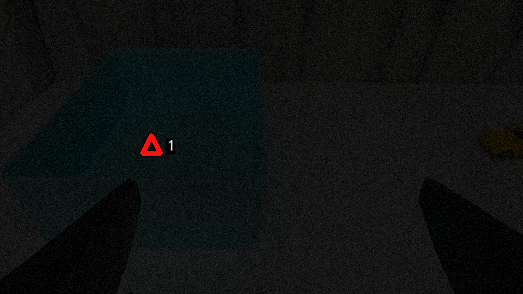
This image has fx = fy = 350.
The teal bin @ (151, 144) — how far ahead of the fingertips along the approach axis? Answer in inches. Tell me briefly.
13.7 inches ahead.
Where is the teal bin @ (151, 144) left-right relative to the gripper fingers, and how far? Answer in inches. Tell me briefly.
Estimate: 5.7 inches to the left.
